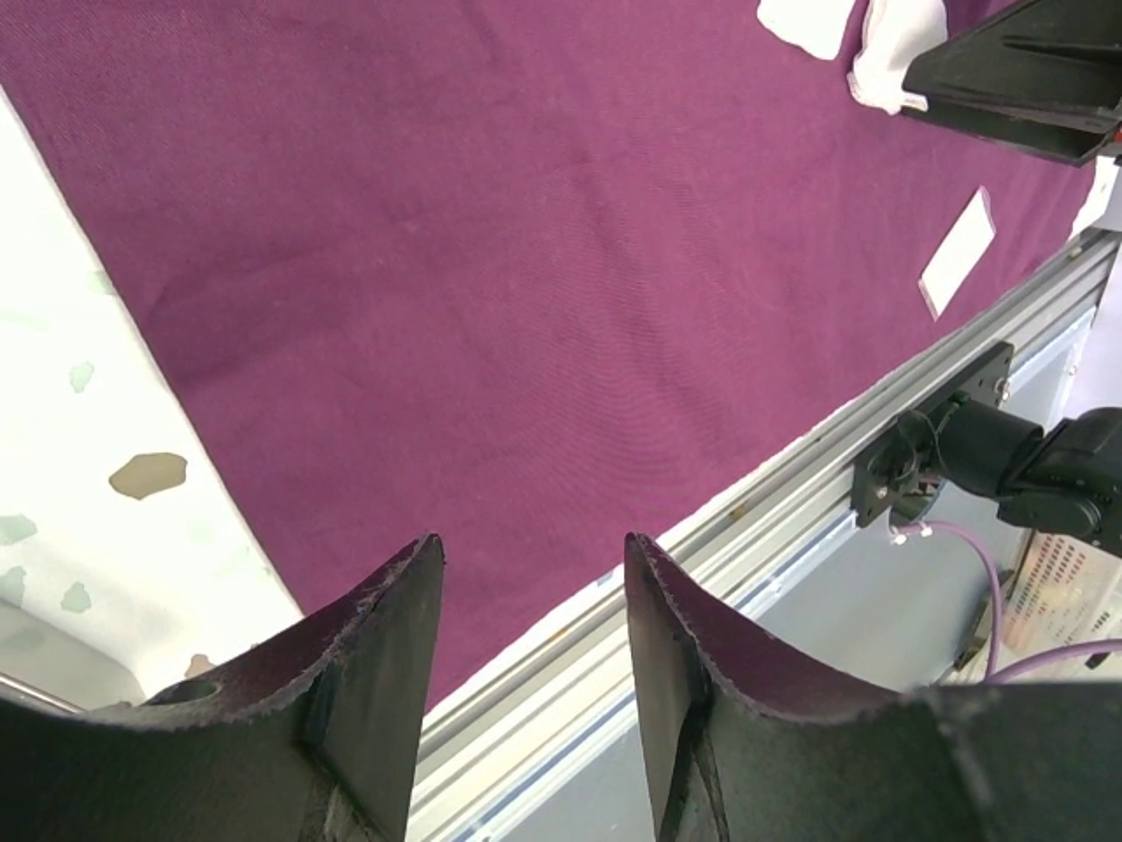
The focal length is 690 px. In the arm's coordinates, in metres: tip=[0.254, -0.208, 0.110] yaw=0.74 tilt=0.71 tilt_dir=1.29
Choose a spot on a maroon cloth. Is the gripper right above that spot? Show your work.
Maroon cloth: at (500, 276)
Where the gripper would land: (362, 384)
Error right in the picture ≈ 0.053 m
Error up in the picture ≈ 0.026 m
Picture right, in the arm's axes = (cos(yaw), sin(yaw)) = (cos(0.74), sin(0.74)) = (0.738, 0.674)
Picture up, in the arm's axes = (-sin(yaw), cos(yaw)) = (-0.674, 0.738)
Move = error right × picture right + error up × picture up = 0.053 × (0.738, 0.674) + 0.026 × (-0.674, 0.738) = (0.022, 0.055) m
Goal = tip + move = (0.254, -0.208) + (0.022, 0.055) = (0.276, -0.153) m
Distance to move = √(0.022² + 0.055²) = 0.059 m
Lined up (within 0.02 m)? 0.059 ≥ 0.02, so no
